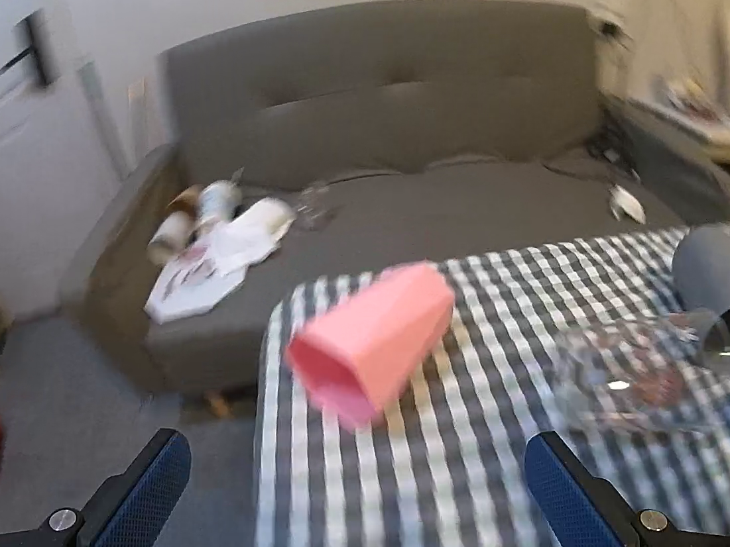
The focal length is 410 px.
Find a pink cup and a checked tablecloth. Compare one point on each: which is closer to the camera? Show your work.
Pink cup: pixel (372, 344), depth ≈ 20.5 cm
Checked tablecloth: pixel (438, 526), depth ≈ 18.1 cm
Comparison: 18.1 < 20.5
Closer to the camera: checked tablecloth
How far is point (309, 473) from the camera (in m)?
0.21
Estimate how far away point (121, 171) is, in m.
0.99
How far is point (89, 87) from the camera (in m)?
0.84
